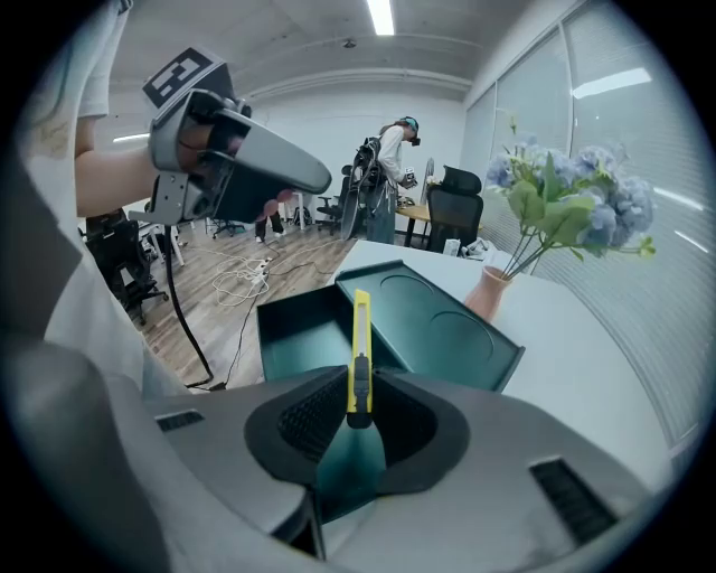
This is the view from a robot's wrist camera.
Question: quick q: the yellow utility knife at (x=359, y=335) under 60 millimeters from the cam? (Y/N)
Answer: N

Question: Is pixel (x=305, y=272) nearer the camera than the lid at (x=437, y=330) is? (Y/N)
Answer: N

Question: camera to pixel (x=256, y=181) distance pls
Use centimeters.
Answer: 12.2 centimeters

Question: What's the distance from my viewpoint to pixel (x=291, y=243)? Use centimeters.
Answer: 259.7 centimeters

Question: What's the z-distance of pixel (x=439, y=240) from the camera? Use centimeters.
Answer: 111.5 centimeters

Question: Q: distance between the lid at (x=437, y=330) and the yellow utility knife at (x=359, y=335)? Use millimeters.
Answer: 113 millimeters

